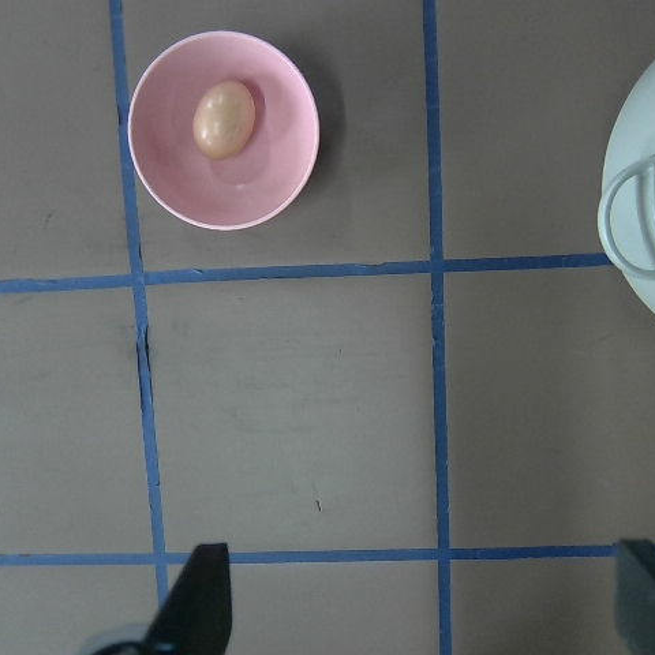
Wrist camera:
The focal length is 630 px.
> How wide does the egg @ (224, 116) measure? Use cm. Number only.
4.6
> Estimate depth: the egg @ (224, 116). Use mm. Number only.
456
